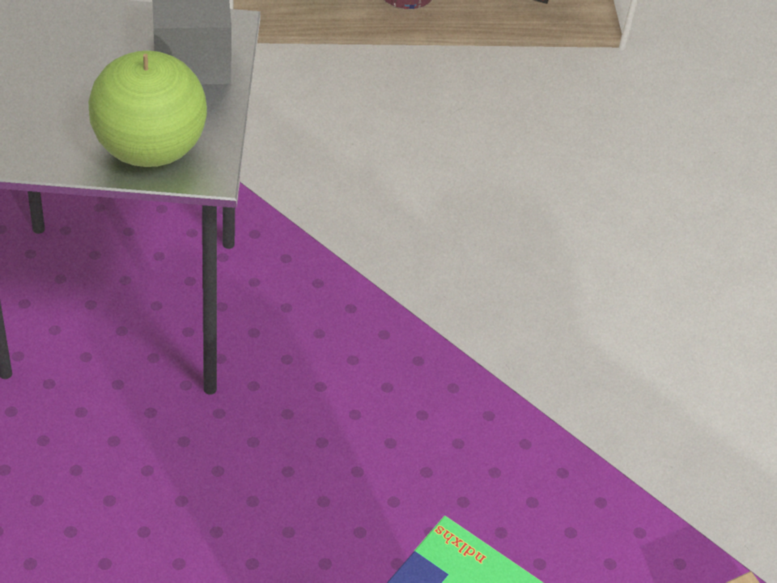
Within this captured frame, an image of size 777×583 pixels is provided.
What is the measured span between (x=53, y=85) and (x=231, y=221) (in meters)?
0.215

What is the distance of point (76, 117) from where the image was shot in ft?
3.081

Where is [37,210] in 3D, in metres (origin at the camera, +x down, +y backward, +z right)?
(-0.057, -1.135, -0.248)

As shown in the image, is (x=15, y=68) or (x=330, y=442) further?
(x=330, y=442)

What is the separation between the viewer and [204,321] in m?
1.017

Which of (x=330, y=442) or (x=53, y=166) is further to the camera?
(x=330, y=442)

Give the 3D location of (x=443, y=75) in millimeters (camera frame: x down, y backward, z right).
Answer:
(-307, -2282, 78)

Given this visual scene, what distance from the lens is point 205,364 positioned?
1053 mm

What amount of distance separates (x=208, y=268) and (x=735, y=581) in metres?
0.370

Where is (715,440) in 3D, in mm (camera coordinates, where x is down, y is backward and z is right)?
(178, -1921, 392)

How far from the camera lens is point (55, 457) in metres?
1.036

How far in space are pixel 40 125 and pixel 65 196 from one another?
9.83 inches

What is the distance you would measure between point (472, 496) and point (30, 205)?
0.374 m

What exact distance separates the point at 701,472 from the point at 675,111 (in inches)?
23.95

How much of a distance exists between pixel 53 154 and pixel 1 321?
155mm

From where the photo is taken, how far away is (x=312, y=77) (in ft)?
7.405

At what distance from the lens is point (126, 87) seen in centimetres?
87.6

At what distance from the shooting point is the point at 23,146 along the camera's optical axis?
3.020ft

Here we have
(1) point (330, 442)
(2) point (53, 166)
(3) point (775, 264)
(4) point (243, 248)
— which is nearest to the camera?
(2) point (53, 166)

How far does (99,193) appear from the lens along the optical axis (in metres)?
0.908

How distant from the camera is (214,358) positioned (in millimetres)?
1047

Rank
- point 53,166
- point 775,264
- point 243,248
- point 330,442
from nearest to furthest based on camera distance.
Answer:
point 53,166
point 330,442
point 243,248
point 775,264
